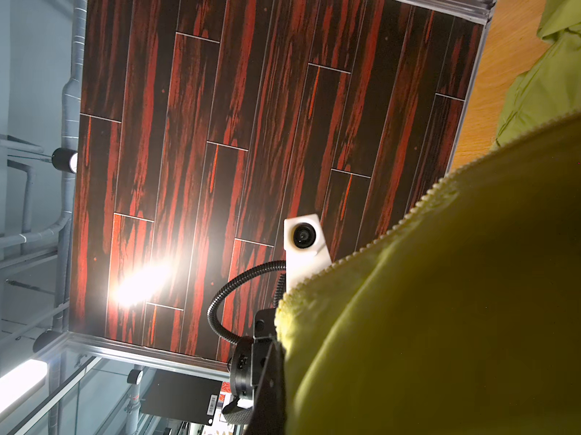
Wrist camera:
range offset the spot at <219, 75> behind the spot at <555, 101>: 10.8 inches
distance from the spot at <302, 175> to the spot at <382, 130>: 9.3 inches
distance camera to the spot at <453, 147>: 25.9 inches
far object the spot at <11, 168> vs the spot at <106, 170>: The spot at <11, 168>
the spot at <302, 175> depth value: 25.9 inches
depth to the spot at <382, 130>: 25.4 inches
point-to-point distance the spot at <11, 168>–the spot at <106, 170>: 80.2 inches
